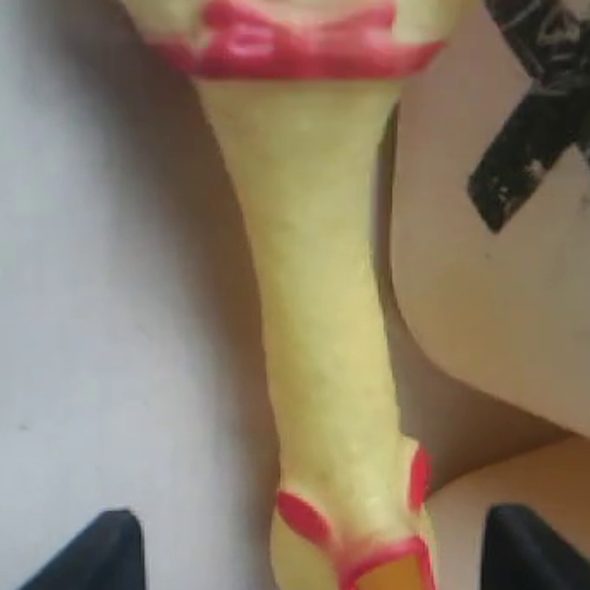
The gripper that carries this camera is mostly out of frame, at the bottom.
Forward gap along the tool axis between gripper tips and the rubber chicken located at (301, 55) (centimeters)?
4 centimetres.
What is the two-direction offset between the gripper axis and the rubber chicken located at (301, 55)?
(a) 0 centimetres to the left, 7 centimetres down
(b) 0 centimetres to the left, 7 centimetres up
(b)
